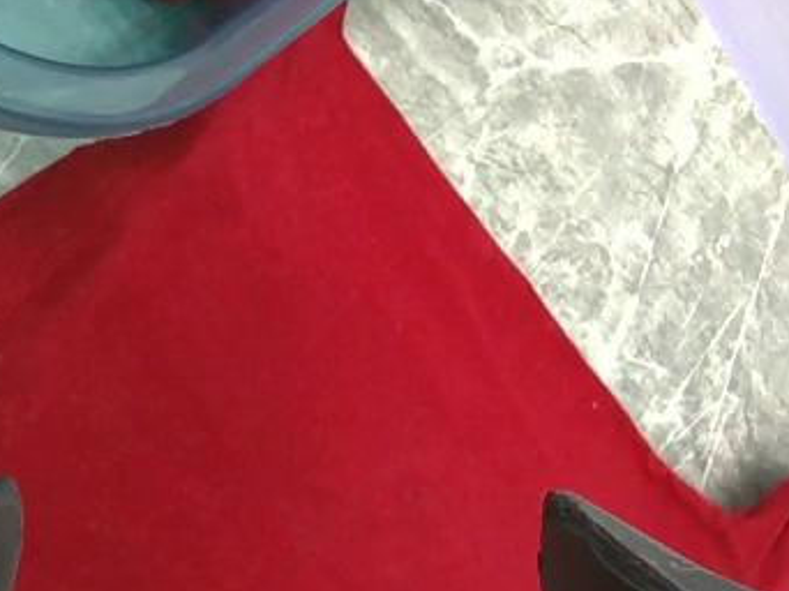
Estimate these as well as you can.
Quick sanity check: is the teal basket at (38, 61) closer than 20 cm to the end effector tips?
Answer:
yep
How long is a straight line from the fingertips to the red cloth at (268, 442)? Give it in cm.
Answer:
20.0 cm
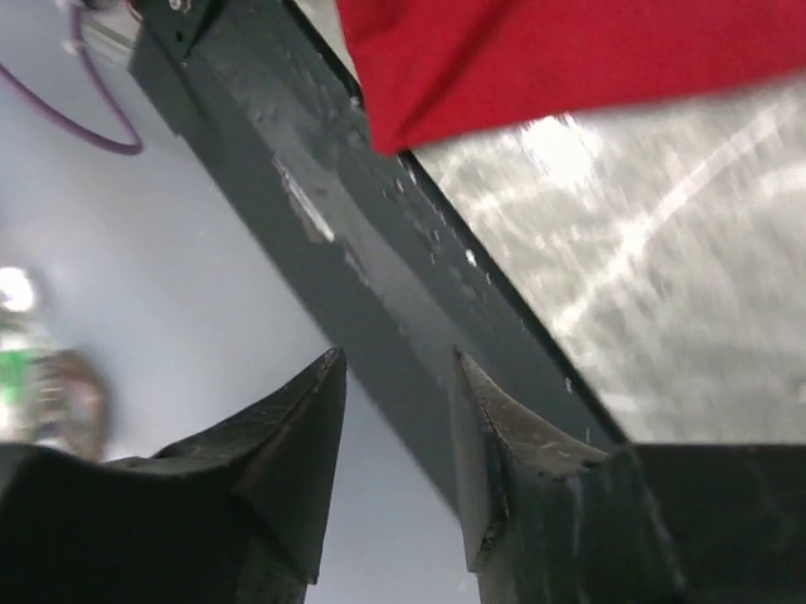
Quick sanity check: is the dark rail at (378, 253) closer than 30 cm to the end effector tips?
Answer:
yep
